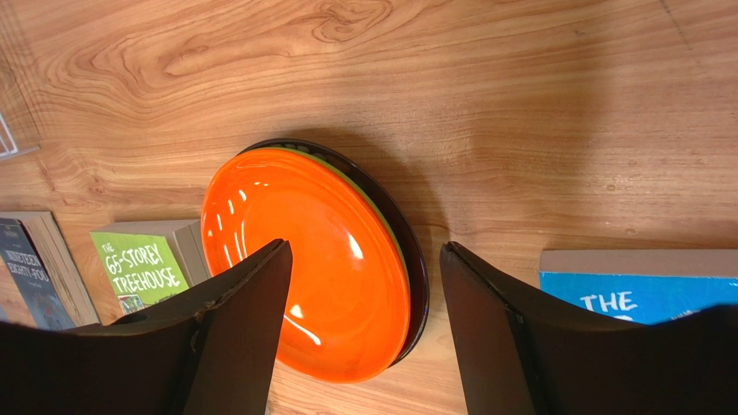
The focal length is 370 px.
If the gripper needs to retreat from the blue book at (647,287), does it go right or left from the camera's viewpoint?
left
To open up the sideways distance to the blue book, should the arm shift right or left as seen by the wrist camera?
left
